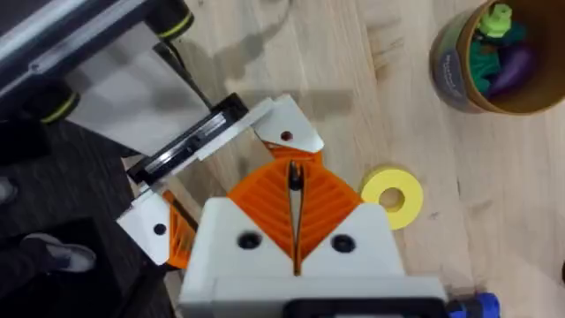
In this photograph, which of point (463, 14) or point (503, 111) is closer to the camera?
point (503, 111)

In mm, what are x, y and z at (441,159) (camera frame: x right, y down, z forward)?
(220, 8, 458)

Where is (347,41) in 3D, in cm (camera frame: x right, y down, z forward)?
(8.0, -14.7, 42.2)

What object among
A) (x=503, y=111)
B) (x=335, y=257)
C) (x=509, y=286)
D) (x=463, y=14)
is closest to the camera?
(x=335, y=257)

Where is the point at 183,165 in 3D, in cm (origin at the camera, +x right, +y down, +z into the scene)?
(-8.2, 0.9, 25.6)

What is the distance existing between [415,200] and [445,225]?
7.4 cm

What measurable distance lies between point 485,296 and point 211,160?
44.9 cm

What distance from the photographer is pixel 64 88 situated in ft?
0.451

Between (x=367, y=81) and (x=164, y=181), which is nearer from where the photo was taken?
(x=164, y=181)

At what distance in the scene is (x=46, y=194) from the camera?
1.220 metres

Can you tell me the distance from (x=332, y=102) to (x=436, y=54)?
14.5cm

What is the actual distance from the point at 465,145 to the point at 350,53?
0.209 meters

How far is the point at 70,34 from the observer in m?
0.122

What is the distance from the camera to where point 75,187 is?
4.020 feet

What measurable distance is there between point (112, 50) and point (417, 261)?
48.2 cm

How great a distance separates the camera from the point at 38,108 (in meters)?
0.133

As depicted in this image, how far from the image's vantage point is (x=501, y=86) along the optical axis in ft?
1.314

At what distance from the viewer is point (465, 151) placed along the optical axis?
1.502 ft

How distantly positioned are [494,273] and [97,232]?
1318mm

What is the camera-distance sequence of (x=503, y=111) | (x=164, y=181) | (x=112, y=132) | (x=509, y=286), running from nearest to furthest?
(x=112, y=132) < (x=164, y=181) < (x=503, y=111) < (x=509, y=286)

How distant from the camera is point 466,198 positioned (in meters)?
0.470

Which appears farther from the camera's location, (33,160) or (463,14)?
(33,160)

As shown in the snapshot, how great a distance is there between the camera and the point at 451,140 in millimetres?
454
